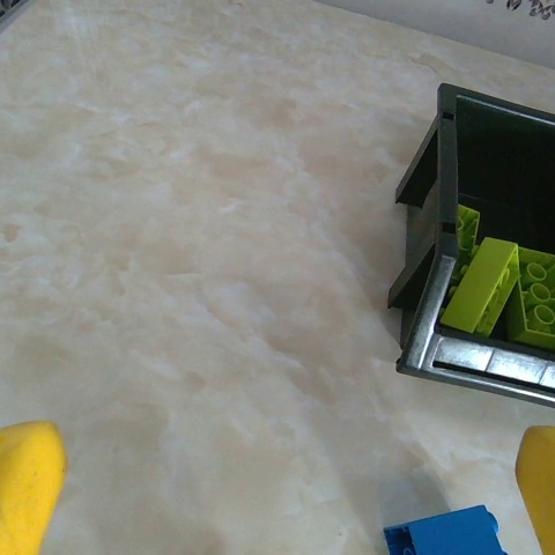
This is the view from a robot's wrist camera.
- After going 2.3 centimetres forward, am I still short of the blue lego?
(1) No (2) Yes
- 2
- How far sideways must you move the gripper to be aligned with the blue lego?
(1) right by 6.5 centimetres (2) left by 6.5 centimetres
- 1
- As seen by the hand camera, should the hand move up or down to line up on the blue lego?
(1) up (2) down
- 2
